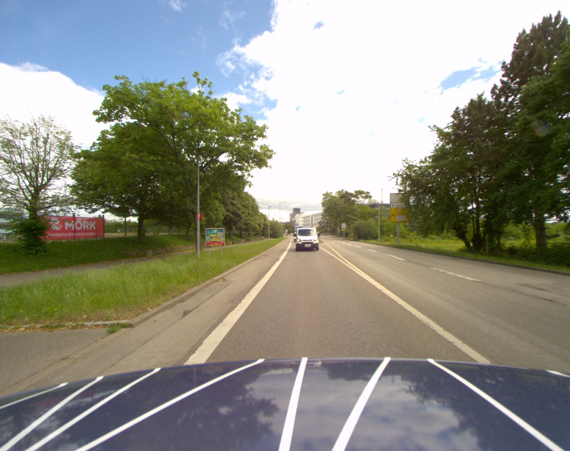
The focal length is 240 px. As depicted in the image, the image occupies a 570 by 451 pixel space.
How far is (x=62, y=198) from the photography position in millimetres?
14024

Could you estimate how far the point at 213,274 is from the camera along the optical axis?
939 cm

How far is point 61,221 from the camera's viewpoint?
14.2 metres

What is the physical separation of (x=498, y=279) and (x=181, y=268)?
1141 cm

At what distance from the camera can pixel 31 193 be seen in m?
13.7

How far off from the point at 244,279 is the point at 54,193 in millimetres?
12636

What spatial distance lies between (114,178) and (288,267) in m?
10.9

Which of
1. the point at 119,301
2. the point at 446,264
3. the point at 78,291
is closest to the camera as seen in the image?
the point at 119,301

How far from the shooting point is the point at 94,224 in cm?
1970

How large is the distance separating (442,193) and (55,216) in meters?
25.9

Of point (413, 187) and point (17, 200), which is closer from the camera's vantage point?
point (17, 200)

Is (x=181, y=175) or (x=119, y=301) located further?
(x=181, y=175)

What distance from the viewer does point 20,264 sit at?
1296 cm

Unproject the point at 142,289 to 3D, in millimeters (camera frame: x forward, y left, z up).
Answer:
(6390, 3497, -1599)

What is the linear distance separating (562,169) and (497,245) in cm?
1175

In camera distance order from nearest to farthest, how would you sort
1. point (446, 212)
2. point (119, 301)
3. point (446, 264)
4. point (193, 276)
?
point (119, 301), point (193, 276), point (446, 264), point (446, 212)

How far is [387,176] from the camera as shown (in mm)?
23871

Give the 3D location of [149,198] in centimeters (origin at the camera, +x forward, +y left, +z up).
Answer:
(2019, 1040, 204)

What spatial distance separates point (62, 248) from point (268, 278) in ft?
48.3

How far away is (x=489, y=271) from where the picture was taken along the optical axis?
9.54 metres

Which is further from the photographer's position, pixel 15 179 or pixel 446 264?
pixel 15 179

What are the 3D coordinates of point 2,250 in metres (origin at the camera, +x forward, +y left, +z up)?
(13.47, 13.94, -1.31)

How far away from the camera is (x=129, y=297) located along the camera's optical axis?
5681 mm
